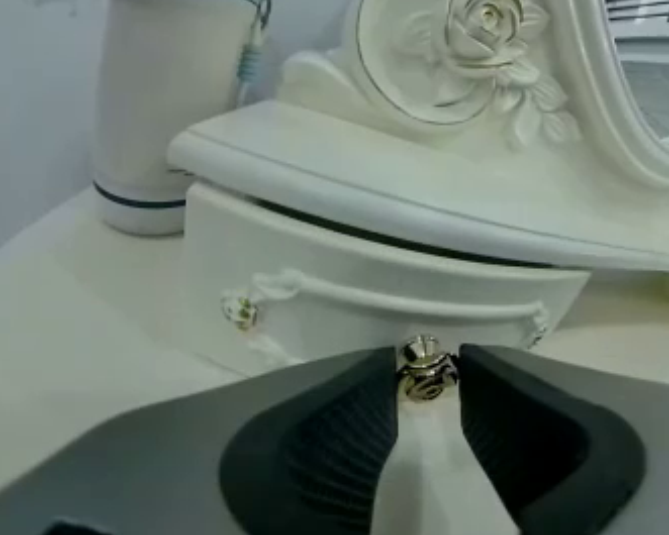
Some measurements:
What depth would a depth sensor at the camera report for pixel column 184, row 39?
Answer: 12.8 cm.
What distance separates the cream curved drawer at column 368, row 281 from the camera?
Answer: Somewhere near 10.9 cm.
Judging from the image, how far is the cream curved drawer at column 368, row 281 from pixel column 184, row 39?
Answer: That's roughly 14.9 cm.
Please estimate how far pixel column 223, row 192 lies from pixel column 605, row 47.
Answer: ~28.5 cm
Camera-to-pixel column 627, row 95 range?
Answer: Looks like 15.4 cm.
